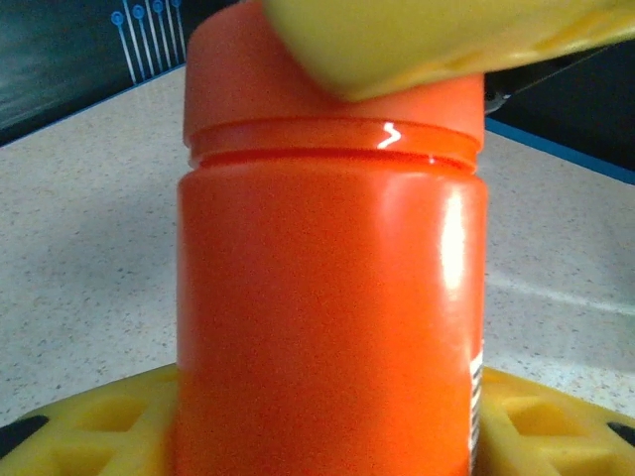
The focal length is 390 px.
1. farther from camera: the point at (2, 325) than the bottle seen at (327, 317)? (yes/no)
yes
2. Please compute the straight-line distance between the point at (230, 152) and the bottle seen at (327, 317). A rough figure will do. Spell it out.
twenty-seven millimetres
3. how far away is the point at (180, 26) from the camera in this shot
A rough figure will do. Spell it out.
six hundred thirty millimetres
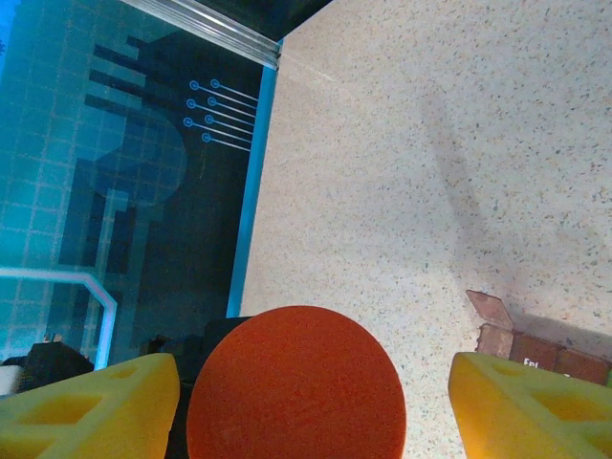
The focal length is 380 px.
4. farther from camera: the point at (9, 185) than the round orange cap seen at (297, 383)? (yes/no)
yes
5. Please compute the straight-line distance between the point at (185, 147) and the round orange cap seen at (297, 383). A rough figure will do. Spell it out.
six hundred ninety-seven millimetres
6. how far away is the point at (118, 295) from the camera in this shot
A rough figure will do. Spell it out.
six hundred forty-seven millimetres
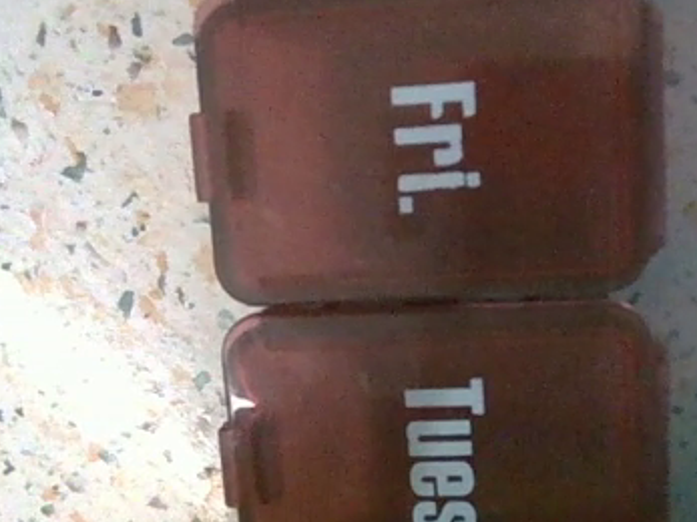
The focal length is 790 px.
7. farther from camera: the point at (414, 79) than the point at (11, 125)? (yes/no)
no
8. Please compute the straight-line distance between the containers seen at (426, 193) and the point at (483, 494). A rough figure will do. Spell it out.
twenty-seven millimetres
9. how far away is the containers seen at (426, 193) from the camera in this shot
A rough figure will do. Spell it out.
sixty-seven millimetres
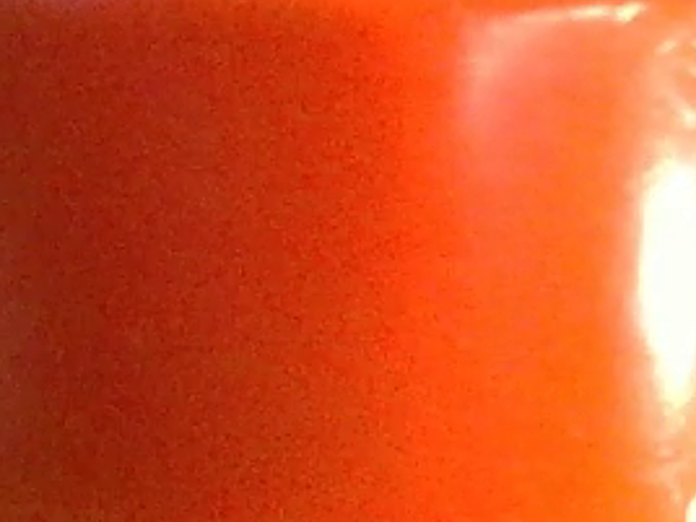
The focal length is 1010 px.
10. Please compute the straight-line distance between the orange pill bottle seen at (305, 284) and the point at (175, 390). A rough figure will do. Spell it out.
nine millimetres
11. how far away is the point at (279, 123) from the camera in this shot
A rough figure will do. Spell it out.
forty-eight millimetres
